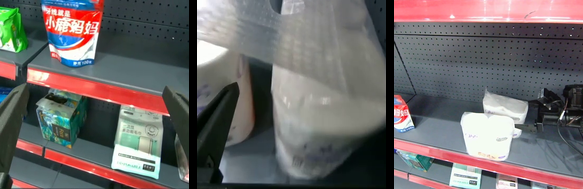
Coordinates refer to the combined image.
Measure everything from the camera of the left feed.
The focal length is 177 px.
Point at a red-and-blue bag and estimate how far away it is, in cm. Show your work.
Pixel: (72, 32)
Edges: (47, 33), (98, 33)
Apparent size = 98 − 47 = 51 px
Actual size ≈ 12.4 cm
Depth = focal length × actual size ÷ apparent size = 177 × 12.4 ÷ 51 = 43.0 cm
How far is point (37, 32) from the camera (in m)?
0.57
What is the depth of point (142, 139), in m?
0.65
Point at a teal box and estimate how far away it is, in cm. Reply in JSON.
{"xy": [61, 118], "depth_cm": 57.8}
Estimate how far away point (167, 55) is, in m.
0.51
